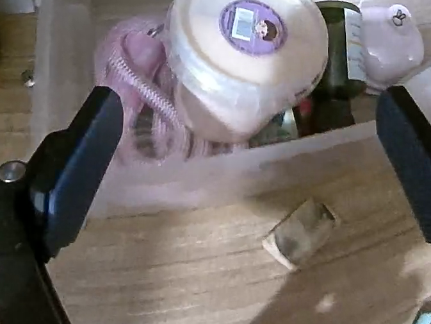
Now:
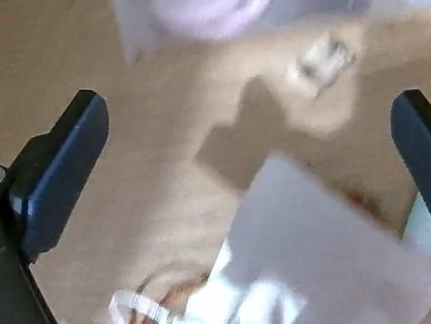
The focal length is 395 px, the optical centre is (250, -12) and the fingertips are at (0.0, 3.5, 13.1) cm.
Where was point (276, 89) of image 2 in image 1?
[250, 268]
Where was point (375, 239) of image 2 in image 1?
out of view
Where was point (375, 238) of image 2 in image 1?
out of view
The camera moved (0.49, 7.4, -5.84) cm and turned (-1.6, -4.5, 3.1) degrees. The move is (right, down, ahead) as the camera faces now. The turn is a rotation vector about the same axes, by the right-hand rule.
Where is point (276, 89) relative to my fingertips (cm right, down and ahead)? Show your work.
In image 1: (250, 268)
Lens distortion: too large to triangulate
Estimated depth ≈ 22.6 cm
Right of the camera = (x − centre x) × depth ÷ focal length = (276 − 250) × 22.6 ÷ 395 = 1.5 cm
Down from the camera = (y − centre y) × depth ÷ focal length = (89 − (-12)) × 22.6 ÷ 395 = 5.8 cm
Offset = (right, down, depth) − fingertips = (1.5, 5.8, 22.6) − (0.0, 3.5, 13.1) = (1.5, 2.3, 9.5) cm
Would closing now pinch that exact spot? no
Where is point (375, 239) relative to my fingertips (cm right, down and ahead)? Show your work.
In image 1: out of view, so can't triangulate
Estimated depth ≈ 13.9 cm
Right of the camera ≈ 5.4 cm
Down from the camera ≈ 10.8 cm
Offset = (right, down, depth) − fingertips = (5.4, 10.8, 13.9) − (0.0, 3.5, 13.1) = (5.4, 7.3, 0.8) cm
Would closing now pinch that exact spot? no
